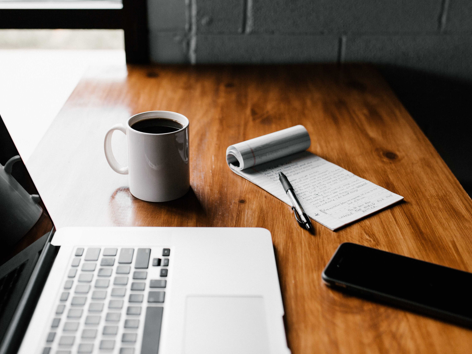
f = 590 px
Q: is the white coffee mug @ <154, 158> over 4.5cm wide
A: yes
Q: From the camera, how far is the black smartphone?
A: 52.7cm
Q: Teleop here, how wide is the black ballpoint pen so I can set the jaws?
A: 1.1cm
